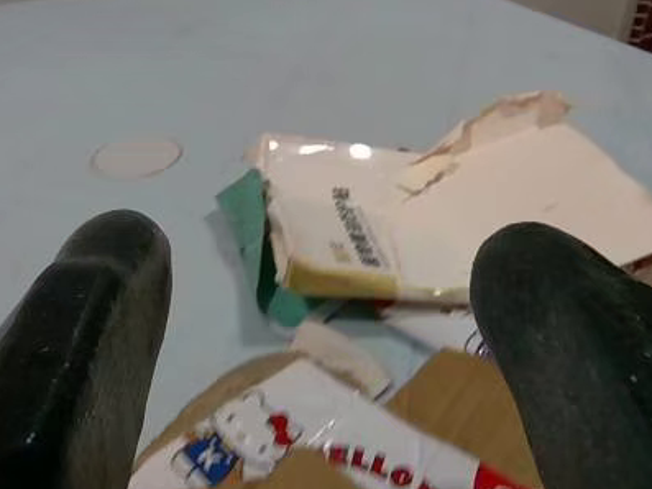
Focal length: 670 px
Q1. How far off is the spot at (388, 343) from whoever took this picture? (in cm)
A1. 24.7 cm.

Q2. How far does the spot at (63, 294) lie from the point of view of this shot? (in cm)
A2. Approximately 7.2 cm.

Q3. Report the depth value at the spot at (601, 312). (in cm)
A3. Close to 7.7 cm.

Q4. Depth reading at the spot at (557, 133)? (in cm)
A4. I'd estimate 32.5 cm.

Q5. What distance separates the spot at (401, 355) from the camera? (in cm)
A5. 24.2 cm or so.

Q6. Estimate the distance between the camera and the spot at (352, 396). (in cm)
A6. 21.9 cm.

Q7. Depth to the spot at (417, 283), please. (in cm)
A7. It's about 25.8 cm away.

